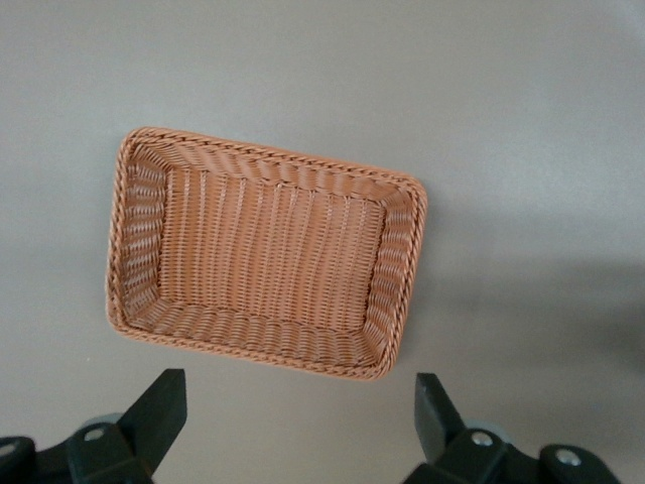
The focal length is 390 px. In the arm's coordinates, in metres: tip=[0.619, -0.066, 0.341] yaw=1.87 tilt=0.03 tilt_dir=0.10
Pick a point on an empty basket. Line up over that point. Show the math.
Empty basket: at (404, 271)
Spot straight below the gripper: (319, 263)
Gap right in the picture ≈ 0.098 m
Gap up in the picture ≈ -0.002 m
Picture right, in the arm's axes = (cos(yaw), sin(yaw)) = (cos(1.87), sin(1.87)) = (-0.295, 0.956)
Picture up, in the arm's axes = (-sin(yaw), cos(yaw)) = (-0.956, -0.295)
Move = gap right × picture right + gap up × picture up = 0.098 × (-0.295, 0.956) + (-0.002) × (-0.956, -0.295) = (-0.027, 0.094) m
New position = tip + move = (0.619, -0.066) + (-0.027, 0.094) = (0.592, 0.028) m
Distance to move = √((-0.027)² + 0.094²) = 0.098 m
Lined up before the move (within 0.02 m)? 0.098 ≥ 0.02, so no
